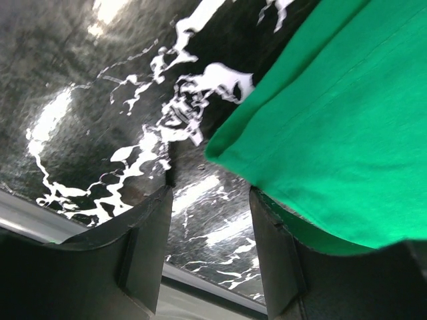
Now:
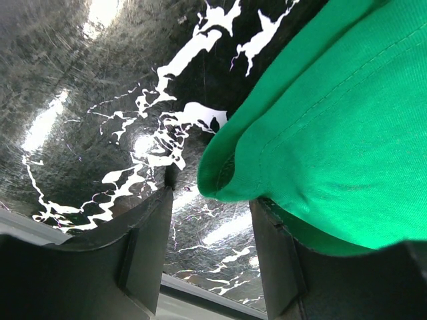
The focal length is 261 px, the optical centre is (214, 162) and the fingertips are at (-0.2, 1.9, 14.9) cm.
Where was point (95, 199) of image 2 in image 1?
[102, 180]
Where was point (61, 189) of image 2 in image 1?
[66, 168]
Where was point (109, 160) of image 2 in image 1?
[119, 134]
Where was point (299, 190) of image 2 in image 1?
[326, 172]
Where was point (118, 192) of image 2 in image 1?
[127, 172]
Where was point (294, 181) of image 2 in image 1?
[321, 161]
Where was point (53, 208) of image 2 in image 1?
[57, 190]
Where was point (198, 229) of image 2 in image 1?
[211, 214]
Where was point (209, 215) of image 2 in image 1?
[224, 198]
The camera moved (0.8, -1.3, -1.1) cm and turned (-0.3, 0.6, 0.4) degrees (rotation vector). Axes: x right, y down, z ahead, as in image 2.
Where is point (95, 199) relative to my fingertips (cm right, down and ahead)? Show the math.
Same point in image 1: (102, 180)
Lens distortion: small
With the camera's turn undone = (102, 180) rotated by (0.3, -0.6, -0.4) degrees = (99, 180)
Shift in y = 180 - 199 = -19 px
Pixels from centre = 180 - 162 = 18 px
Depth = (focal length * move down - pixels from centre * move ahead) / shift = (261 * (-1.3) - 18 * (-1.1)) / (-19) = (-339.3 - (-19.8)) / (-19) = -319.5 / (-19) = 16.8 cm
Right of the camera = (x - centre x) * depth / focal length = (95 - 214) * 16.8 / 261 = -7.7 cm
Down from the camera = (y - centre y) * depth / focal length = (199 - 162) * 16.8 / 261 = 2.4 cm
Offset = (right, down, depth) - fingertips = (-7.7, 2.4, 16.8) - (-0.2, 1.9, 14.9) = (-7.5, 0.5, 1.9) cm
Between the fingers? no
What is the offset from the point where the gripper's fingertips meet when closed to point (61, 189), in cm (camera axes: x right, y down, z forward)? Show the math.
Same point in image 1: (66, 168)
Lens distortion: small
With the camera's turn undone = (66, 168) rotated by (0.3, -0.6, -0.4) degrees = (62, 168)
Shift in y = 168 - 189 = -21 px
Pixels from centre = 168 - 162 = 6 px
Depth = (focal length * move down - pixels from centre * move ahead) / shift = (261 * (-1.3) - 6 * (-1.1)) / (-21) = (-339.3 - (-6.6)) / (-21) = -332.7 / (-21) = 15.8 cm
Right of the camera ≈ -9.4 cm
Down from the camera ≈ 1.7 cm
Offset = (right, down, depth) - fingertips = (-9.4, 1.7, 15.8) - (-0.2, 1.9, 14.9) = (-9.2, -0.2, 0.9) cm
Between the fingers? no
